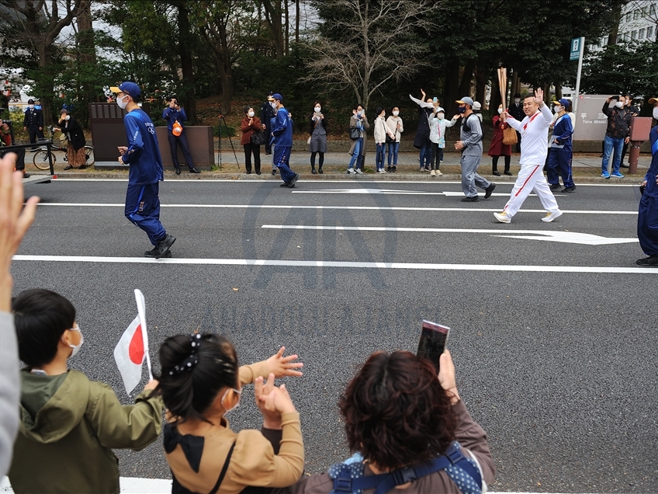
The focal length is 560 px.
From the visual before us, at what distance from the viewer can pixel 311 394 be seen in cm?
393

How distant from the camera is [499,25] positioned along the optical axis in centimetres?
1942

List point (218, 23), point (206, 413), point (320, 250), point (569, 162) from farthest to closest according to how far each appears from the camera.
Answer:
point (218, 23) > point (569, 162) > point (320, 250) > point (206, 413)

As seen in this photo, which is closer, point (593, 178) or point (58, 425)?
point (58, 425)

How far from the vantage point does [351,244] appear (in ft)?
26.2

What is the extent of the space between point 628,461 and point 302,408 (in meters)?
1.96

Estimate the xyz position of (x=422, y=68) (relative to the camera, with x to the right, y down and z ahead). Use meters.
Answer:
(3.43, -6.54, 20.79)

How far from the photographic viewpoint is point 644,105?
21.0 meters

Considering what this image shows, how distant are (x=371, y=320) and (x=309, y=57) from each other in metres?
19.3

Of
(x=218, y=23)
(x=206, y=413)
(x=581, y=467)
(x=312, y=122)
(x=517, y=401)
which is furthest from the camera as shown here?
(x=218, y=23)

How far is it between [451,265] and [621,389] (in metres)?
3.07

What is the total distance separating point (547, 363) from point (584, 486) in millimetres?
1451

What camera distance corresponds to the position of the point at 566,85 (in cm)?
2141

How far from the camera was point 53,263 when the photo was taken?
701cm

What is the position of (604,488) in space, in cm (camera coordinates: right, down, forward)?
(147, 128, 303)

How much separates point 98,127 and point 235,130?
803cm

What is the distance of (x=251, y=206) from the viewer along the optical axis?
10.8m

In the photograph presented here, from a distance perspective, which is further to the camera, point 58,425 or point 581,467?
point 581,467

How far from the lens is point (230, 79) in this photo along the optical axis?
2615 centimetres

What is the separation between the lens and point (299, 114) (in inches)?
906

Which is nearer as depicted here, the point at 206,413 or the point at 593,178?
the point at 206,413

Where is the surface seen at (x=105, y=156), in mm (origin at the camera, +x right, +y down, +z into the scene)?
(-6367, -2579, 16010)

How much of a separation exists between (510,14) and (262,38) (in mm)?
12327
